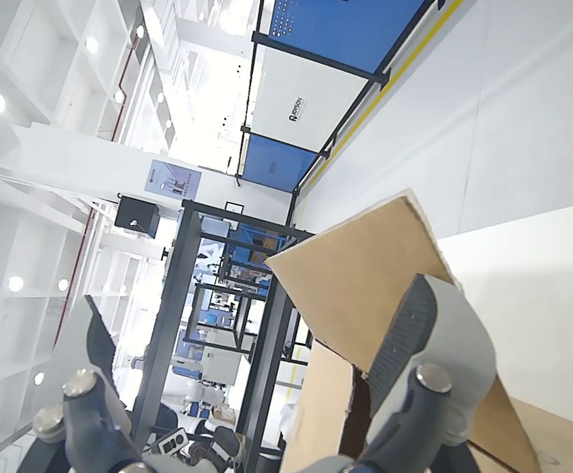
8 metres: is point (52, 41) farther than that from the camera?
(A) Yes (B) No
B

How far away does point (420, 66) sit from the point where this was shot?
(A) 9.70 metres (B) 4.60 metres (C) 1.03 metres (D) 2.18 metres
D

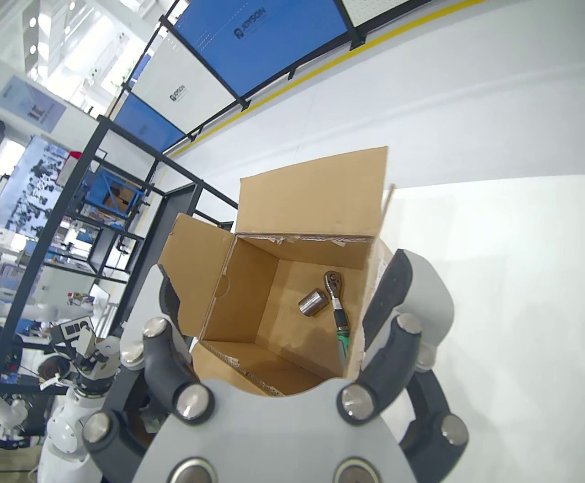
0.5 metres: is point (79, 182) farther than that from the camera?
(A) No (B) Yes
B

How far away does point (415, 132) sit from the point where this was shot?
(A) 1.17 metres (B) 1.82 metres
A

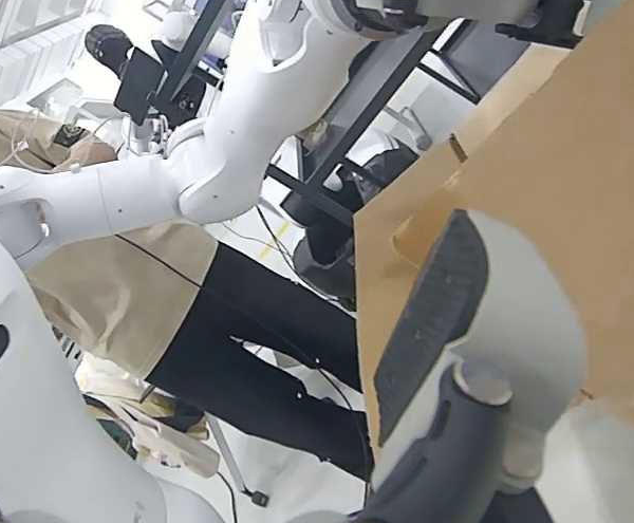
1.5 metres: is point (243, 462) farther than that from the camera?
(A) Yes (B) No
A

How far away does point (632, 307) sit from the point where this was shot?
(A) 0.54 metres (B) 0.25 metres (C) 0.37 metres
B

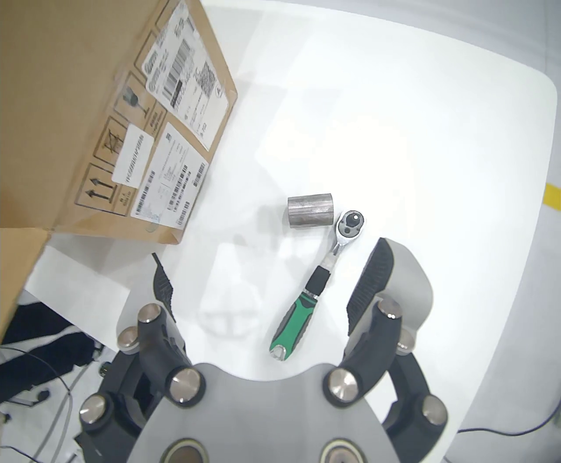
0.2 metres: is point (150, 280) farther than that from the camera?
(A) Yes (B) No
B

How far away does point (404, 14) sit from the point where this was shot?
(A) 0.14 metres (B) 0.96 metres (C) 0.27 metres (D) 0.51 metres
C

